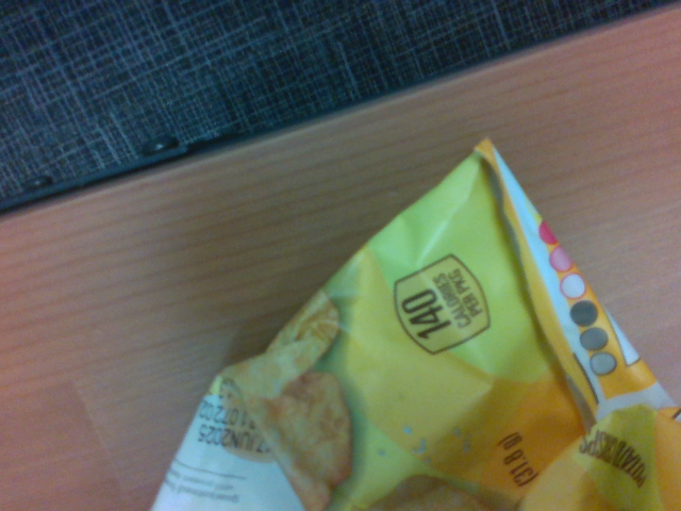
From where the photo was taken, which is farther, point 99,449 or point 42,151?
point 42,151

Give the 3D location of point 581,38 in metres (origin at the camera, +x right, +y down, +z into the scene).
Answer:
(0.048, -0.042, 0.129)

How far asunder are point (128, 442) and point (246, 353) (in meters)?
0.035

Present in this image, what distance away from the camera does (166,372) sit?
5.67 inches

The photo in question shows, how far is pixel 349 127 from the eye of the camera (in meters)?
0.132

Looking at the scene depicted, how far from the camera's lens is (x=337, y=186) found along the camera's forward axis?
0.443 ft

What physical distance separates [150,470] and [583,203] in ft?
0.371

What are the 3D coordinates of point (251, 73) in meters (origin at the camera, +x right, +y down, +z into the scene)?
(-0.078, -0.152, 0.561)

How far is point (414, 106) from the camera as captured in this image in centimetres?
13.2

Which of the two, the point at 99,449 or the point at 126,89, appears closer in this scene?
the point at 99,449

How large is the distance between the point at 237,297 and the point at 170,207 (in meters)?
0.024

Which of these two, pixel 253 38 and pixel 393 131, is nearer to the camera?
pixel 393 131

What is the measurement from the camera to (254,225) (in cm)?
13.7

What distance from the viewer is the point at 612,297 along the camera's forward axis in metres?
0.142

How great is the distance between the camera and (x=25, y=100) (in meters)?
0.574

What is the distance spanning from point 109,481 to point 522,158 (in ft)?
0.386

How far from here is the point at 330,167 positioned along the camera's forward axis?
5.28 inches

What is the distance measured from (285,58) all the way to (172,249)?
1.485 feet

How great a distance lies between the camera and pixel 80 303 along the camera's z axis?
13.9cm

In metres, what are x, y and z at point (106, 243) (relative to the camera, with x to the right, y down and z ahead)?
(-0.049, -0.001, 0.136)

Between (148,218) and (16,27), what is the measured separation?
52.1 centimetres
